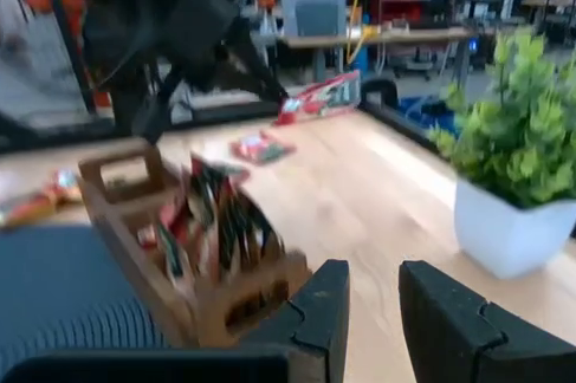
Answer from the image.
Sliding the camera sideways to get the plant out of the shot quickest, which way should it move, left or right?
left
I want to add a text label beside the plant on its side away from the gripper. Should it go to the left or right of the plant?
right
